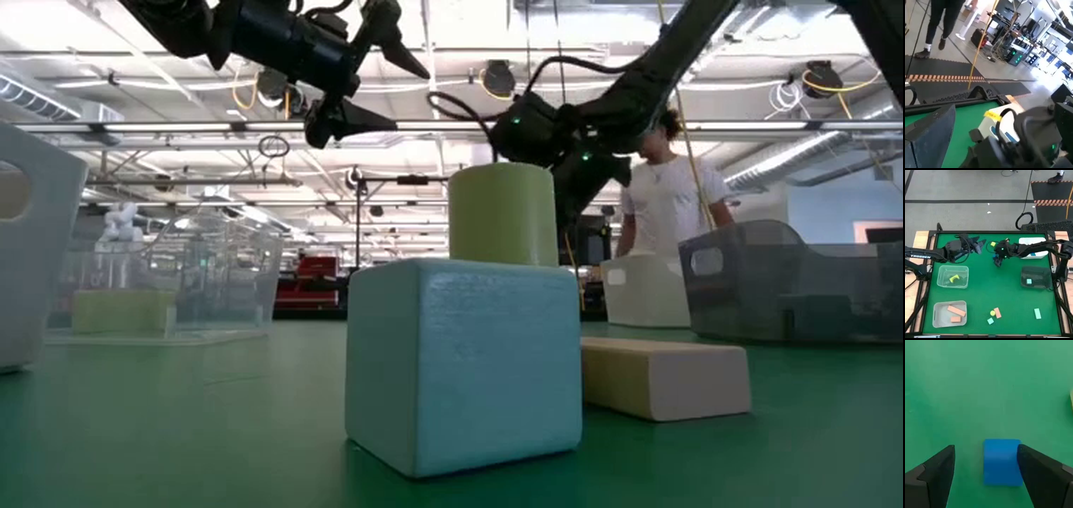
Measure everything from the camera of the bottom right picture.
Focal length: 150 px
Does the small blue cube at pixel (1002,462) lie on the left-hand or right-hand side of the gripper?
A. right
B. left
A
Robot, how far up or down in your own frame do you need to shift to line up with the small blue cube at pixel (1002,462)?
0.011 meters down
